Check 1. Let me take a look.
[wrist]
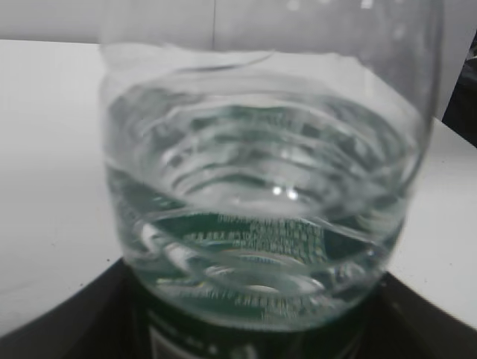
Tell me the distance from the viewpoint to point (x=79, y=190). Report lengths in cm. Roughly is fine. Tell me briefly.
Around 22 cm.
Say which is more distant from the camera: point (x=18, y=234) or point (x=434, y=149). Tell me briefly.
The farther one is point (x=434, y=149).
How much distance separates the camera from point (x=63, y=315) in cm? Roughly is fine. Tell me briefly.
8 cm.
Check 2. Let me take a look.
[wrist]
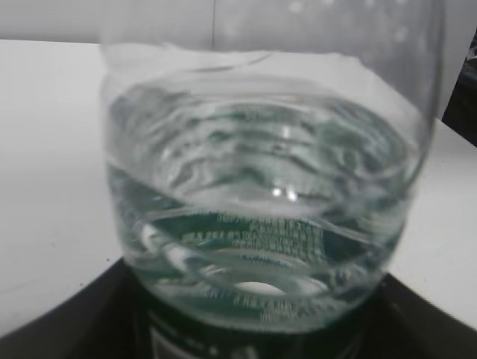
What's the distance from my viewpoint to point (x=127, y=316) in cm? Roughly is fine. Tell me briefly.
About 9 cm from the camera.
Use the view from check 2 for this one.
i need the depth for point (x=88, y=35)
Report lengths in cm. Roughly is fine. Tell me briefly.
Somewhere near 47 cm.
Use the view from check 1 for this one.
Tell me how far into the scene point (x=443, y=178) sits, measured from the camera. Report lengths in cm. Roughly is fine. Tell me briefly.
Approximately 29 cm.
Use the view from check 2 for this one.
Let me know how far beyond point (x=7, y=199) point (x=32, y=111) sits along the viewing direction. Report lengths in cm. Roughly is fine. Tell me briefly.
9 cm more distance.
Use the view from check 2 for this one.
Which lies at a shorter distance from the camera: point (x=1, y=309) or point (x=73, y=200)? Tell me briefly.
I'd say point (x=1, y=309).
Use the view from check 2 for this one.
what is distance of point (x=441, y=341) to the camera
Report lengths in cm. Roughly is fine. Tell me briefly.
The camera is 7 cm from point (x=441, y=341).
